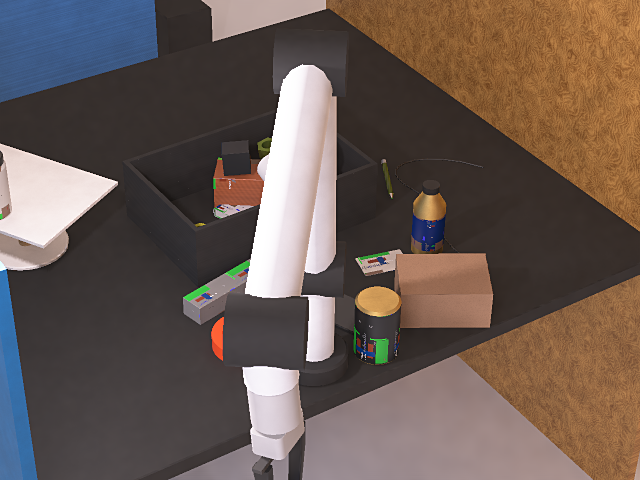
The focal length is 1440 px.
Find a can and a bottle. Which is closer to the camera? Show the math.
Can: pixel (377, 325), depth ~ 227.4 cm
Bottle: pixel (428, 220), depth ~ 251.5 cm
Compare the depths: 227.4 < 251.5
Closer: can
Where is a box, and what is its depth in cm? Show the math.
Location: (443, 290)
Edges: (395, 291), (491, 291)
Apparent size = 491 - 395 = 96 px
Physical size ~ 15.9 cm
Depth = focal length * physical size / apparent size = 1440 * 15.9 / 96 = 238.5 cm
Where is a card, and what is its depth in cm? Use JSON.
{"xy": [378, 262], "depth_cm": 255.0}
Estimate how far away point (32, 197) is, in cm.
249.5
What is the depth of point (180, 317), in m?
2.42
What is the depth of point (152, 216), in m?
2.56
